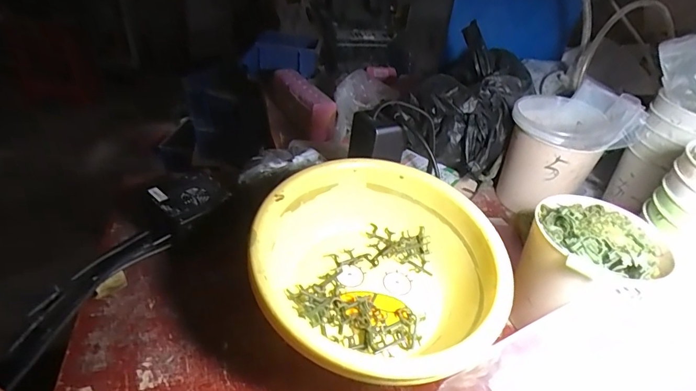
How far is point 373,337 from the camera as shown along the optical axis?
366 mm

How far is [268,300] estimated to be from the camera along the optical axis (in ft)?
1.018

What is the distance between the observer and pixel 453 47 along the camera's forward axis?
0.746 metres

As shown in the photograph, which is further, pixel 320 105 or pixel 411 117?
pixel 320 105

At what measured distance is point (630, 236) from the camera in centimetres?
35.4

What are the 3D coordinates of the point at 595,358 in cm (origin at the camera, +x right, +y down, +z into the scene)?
(20.0, 13.2, 32.9)

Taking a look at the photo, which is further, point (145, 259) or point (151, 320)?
point (145, 259)

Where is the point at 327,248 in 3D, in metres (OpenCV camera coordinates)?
(-0.022, 0.056, 0.437)

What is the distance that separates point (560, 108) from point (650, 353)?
354 millimetres

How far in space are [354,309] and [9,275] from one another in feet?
5.638

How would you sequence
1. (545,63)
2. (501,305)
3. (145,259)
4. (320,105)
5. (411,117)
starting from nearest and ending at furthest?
(501,305) < (145,259) < (411,117) < (320,105) < (545,63)

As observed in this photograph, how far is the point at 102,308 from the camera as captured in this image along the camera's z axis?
384 mm

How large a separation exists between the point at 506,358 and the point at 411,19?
746mm

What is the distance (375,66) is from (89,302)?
72.6 centimetres

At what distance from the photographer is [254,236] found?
0.347m

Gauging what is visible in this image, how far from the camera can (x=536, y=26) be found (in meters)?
0.745

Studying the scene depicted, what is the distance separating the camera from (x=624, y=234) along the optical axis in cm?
35.4

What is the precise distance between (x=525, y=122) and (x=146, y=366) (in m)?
0.492

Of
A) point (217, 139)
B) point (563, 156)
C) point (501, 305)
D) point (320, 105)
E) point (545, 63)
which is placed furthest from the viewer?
point (217, 139)

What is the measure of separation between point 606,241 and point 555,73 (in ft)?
1.479

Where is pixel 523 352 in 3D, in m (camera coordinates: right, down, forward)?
(0.139, 0.125, 0.324)

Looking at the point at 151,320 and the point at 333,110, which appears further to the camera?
the point at 333,110

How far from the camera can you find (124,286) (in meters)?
0.400
